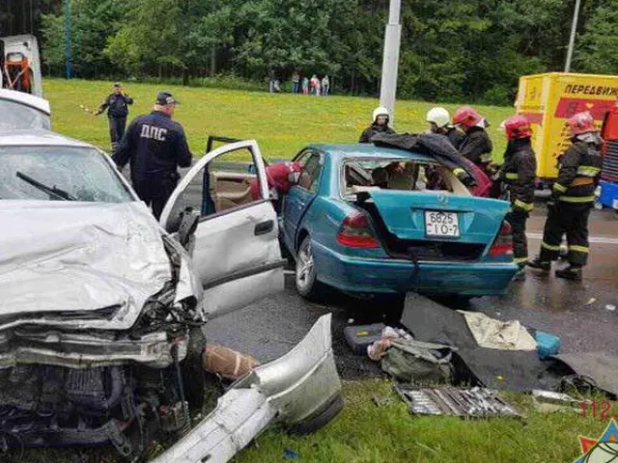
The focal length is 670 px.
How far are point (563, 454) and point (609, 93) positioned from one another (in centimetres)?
1091

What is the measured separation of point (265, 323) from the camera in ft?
17.8

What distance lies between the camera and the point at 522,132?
707 centimetres

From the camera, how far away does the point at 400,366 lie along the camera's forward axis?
14.1 feet

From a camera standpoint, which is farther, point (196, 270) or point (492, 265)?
point (492, 265)

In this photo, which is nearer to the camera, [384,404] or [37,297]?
[37,297]

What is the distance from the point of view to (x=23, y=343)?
265cm

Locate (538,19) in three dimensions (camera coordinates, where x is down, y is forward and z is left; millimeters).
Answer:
(-14772, 47563, -15945)

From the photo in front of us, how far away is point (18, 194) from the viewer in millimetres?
4022

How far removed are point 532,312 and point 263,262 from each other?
2.81m

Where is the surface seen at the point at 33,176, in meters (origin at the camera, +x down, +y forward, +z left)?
(-0.36, 4.23, 1.78)

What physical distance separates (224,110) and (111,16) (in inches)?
1025

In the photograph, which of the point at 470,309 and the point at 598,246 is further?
the point at 598,246

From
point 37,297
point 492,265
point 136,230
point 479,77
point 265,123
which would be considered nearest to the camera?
point 37,297

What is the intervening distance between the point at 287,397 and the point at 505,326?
2.35m

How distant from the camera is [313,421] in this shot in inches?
133

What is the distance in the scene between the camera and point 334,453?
3.31m

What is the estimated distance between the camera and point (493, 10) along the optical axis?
157 feet

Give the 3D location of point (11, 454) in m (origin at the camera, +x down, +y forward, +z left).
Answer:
(1.04, 3.05, 1.39)

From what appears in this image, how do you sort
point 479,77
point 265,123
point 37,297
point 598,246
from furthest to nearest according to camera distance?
point 479,77
point 265,123
point 598,246
point 37,297

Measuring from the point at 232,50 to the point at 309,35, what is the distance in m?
5.20

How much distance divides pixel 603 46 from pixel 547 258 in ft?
129

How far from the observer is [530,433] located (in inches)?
142
